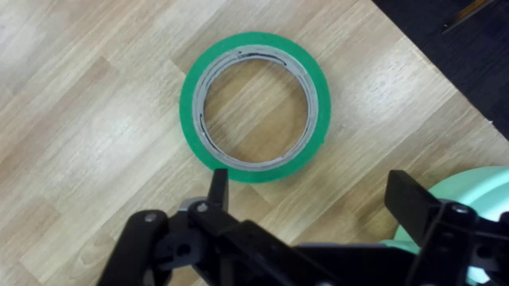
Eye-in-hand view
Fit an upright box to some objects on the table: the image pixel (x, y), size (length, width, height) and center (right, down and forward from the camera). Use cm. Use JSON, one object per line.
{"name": "green tape roll", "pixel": [230, 50], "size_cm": [9.7, 9.7, 2.7], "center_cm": [0.1, -2.4, 20.4]}

